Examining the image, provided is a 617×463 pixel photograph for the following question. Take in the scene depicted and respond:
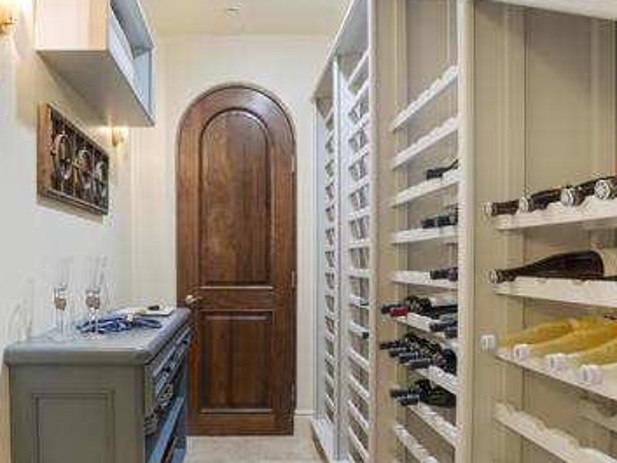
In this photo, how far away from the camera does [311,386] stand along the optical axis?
3.59 meters

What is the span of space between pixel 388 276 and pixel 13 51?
4.83 feet

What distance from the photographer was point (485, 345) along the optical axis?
1202 mm

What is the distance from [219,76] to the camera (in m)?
3.66

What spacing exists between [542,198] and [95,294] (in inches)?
62.2

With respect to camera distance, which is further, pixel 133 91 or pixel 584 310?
pixel 133 91

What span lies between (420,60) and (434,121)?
0.95ft

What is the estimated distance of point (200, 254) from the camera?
3510mm

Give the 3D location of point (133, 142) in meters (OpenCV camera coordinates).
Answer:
(-1.21, -0.61, 3.49)

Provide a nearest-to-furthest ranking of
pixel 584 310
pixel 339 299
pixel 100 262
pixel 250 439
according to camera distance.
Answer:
1. pixel 584 310
2. pixel 100 262
3. pixel 339 299
4. pixel 250 439

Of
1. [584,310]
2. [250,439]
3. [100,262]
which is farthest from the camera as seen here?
[250,439]

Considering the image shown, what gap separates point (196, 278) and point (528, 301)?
8.37 ft

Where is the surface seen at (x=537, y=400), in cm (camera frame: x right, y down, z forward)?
(51, 39, 123)

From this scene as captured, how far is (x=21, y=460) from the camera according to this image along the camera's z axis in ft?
4.51

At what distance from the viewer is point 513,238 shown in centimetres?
129

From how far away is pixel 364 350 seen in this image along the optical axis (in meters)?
2.41

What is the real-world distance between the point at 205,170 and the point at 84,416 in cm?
237

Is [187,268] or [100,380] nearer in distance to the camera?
[100,380]

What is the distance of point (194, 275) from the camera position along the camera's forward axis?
348 cm

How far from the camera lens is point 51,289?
177cm

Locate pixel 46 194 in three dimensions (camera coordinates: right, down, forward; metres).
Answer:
(-0.93, -0.13, 1.74)

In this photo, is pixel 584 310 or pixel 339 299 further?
pixel 339 299

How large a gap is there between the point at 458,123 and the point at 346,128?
1.44m
